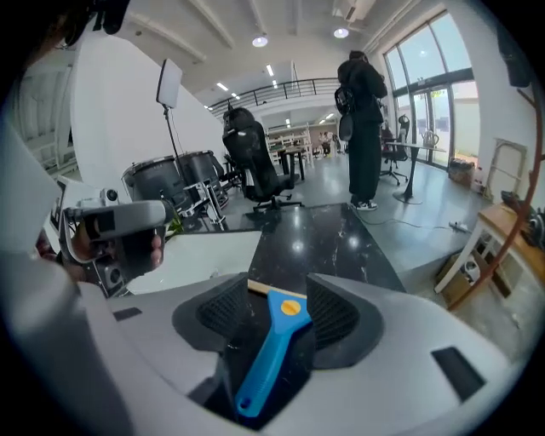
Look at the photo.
Prompt: Check whether the standing person at pixel <361, 128> lies at a greater depth than the spot at <202, 131>.
Response: No.

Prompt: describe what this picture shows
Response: A fisheye wrist-camera view of a gripper with a blue tool between its jaws over a black and white tabletop, in a bright, high-ceilinged room with office chairs and a person in dark clothes standing in the background.

Prompt: Compute the depth of the spot at <235, 191> in camera coordinates.
Response: Around 332.2 centimetres.

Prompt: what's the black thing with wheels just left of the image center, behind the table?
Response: an office chair

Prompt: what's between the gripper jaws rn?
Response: a blue tool with an orange-yellow spot

